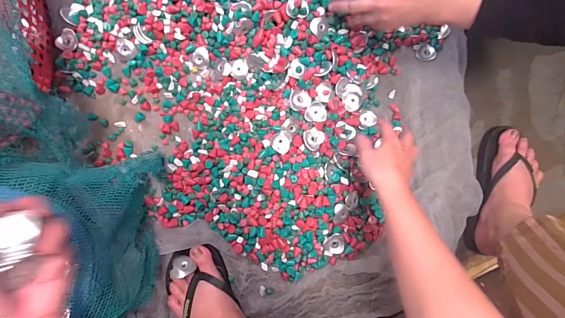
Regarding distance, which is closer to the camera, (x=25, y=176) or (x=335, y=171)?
(x=25, y=176)

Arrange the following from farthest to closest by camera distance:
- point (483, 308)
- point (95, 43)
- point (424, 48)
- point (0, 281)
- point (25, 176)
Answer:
point (424, 48), point (95, 43), point (25, 176), point (483, 308), point (0, 281)

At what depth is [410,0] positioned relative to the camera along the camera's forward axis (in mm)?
406

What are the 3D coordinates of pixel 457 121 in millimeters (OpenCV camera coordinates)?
(291, -62, 532)

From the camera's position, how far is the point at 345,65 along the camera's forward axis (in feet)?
1.78

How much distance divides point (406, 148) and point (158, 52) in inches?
16.98

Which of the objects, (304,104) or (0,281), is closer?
(0,281)

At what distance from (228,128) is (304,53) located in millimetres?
177

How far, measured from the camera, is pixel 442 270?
1.095ft

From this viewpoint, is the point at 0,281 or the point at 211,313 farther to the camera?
the point at 211,313

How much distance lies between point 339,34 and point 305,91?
110 millimetres

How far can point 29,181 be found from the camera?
371mm

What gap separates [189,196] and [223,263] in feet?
0.41

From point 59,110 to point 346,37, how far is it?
16.91 inches

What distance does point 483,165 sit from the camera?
58.1 cm

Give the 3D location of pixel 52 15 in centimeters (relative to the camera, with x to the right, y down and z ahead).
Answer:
(-37.2, -23.3, 51.6)

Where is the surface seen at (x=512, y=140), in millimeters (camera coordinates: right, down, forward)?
(408, -33, 566)

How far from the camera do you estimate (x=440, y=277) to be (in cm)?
33.0

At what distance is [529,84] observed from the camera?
620 mm

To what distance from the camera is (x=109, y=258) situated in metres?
0.38

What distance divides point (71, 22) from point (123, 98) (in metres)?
0.14

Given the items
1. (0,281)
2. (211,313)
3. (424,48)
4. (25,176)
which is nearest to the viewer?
(0,281)

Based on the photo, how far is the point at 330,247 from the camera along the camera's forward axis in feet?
1.75
